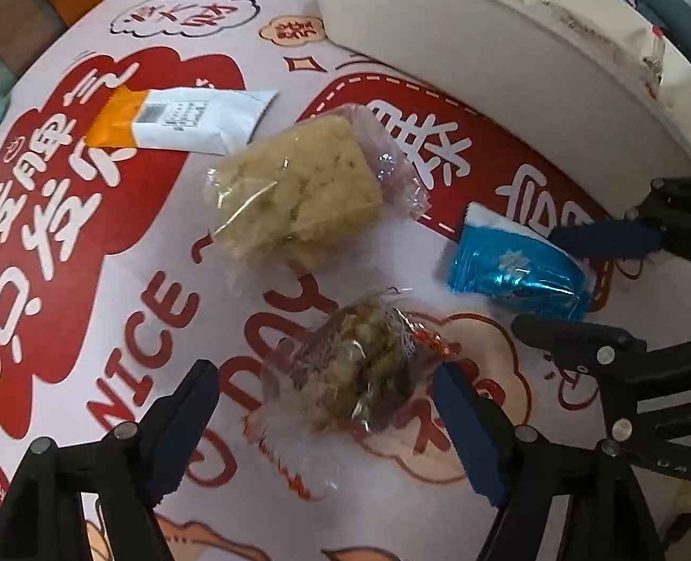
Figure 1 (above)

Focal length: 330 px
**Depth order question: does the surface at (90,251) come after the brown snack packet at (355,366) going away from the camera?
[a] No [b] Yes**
b

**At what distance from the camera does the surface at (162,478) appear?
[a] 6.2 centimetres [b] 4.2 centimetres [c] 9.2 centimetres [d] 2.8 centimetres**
a

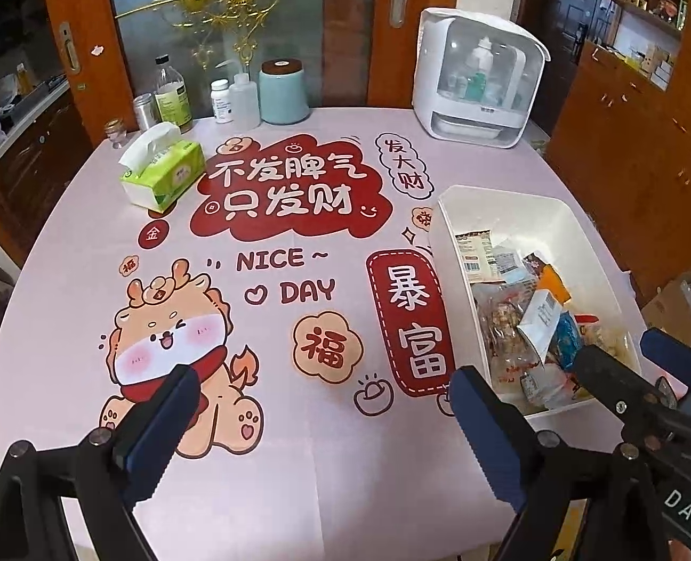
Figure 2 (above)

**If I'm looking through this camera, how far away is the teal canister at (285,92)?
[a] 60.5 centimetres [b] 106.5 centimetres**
a

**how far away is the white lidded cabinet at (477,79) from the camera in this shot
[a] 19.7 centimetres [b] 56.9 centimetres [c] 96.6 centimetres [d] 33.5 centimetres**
b

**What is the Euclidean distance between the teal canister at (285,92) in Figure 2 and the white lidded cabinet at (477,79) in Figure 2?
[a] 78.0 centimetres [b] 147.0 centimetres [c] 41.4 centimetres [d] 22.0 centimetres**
c

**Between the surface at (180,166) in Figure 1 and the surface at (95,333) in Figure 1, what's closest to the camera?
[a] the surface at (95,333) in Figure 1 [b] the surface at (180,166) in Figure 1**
a

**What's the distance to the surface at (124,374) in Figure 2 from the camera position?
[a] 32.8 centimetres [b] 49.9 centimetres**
a

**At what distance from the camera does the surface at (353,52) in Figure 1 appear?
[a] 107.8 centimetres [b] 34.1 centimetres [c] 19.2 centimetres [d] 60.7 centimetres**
c

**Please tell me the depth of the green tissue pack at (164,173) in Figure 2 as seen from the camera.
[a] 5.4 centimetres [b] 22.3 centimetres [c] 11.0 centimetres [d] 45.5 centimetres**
d

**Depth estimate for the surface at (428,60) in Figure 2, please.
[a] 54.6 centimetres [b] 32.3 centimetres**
a

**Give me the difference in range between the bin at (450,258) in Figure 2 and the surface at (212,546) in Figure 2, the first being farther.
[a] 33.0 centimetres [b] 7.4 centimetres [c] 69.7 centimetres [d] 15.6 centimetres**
d

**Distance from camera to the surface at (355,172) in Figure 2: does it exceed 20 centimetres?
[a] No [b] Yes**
b

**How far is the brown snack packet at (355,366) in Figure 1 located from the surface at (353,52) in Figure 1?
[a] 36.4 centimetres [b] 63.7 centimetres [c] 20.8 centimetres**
c

